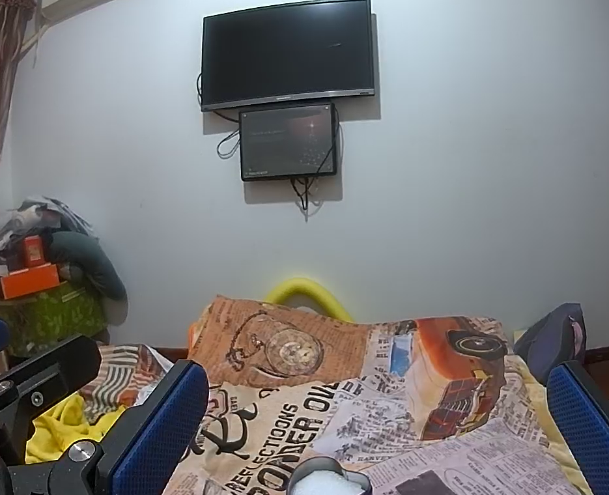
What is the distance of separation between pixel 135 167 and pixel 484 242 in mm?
1599

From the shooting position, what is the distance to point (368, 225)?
1.631 meters

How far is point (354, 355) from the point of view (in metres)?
0.883

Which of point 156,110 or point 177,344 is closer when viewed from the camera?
point 156,110

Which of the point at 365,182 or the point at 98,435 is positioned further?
the point at 365,182

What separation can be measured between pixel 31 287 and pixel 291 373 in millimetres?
1296

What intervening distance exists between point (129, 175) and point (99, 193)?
0.203 meters

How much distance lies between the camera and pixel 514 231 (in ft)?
5.025

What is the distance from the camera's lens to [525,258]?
5.062 feet

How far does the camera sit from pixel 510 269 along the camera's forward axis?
5.121ft

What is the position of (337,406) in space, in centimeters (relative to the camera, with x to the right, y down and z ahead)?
(4.5, 24.9, 59.7)

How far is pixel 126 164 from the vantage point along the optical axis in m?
1.757

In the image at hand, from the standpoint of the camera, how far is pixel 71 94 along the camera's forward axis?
1755mm

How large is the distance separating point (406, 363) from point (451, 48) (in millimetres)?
1303

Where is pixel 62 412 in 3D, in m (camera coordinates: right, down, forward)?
(-0.520, 0.330, 0.677)

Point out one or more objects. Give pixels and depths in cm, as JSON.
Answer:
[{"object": "printed bedspread", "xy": [490, 493], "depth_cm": 36.5}]

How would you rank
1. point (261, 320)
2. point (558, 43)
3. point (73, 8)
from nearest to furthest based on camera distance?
point (261, 320) < point (558, 43) < point (73, 8)

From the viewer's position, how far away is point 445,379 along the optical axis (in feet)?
2.442
